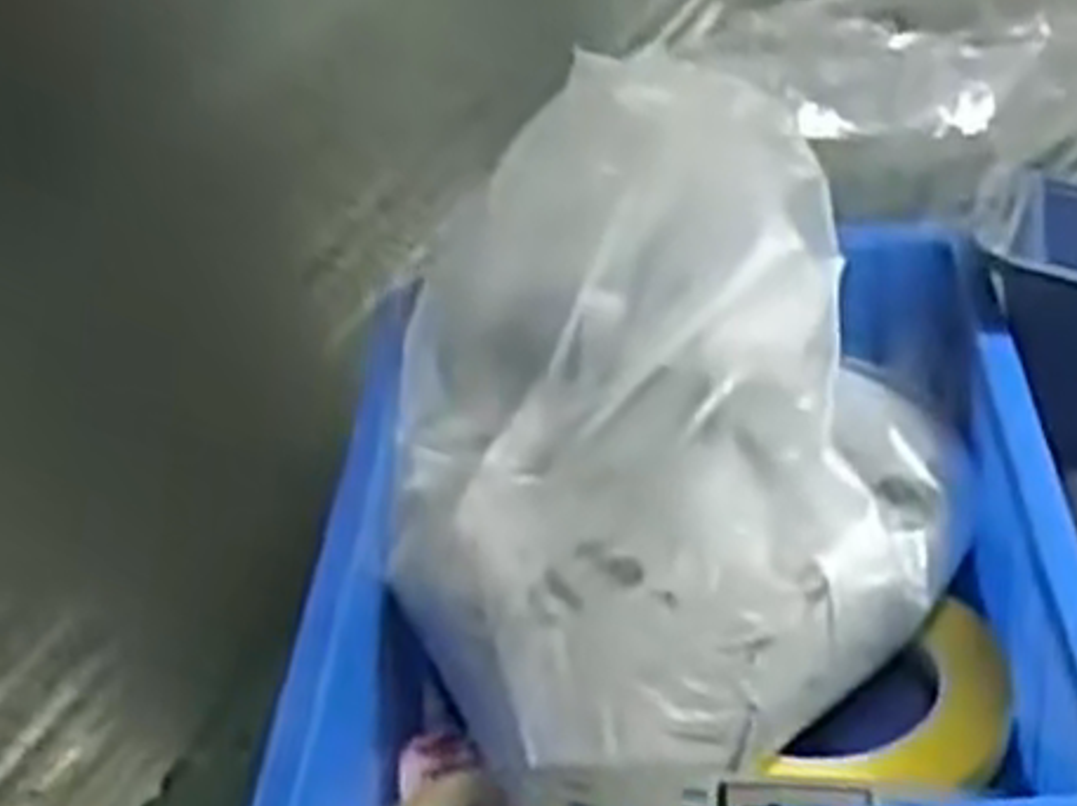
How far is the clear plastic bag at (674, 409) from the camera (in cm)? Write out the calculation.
Edges: (670, 53), (670, 769)
Real size ≈ 20.9 cm
Size in the image = 769 - 53 = 716 px
Focal length ≈ 1670 px
Depth = focal length * real size / size in the image = 1670 * 20.9 / 716 = 48.7 cm
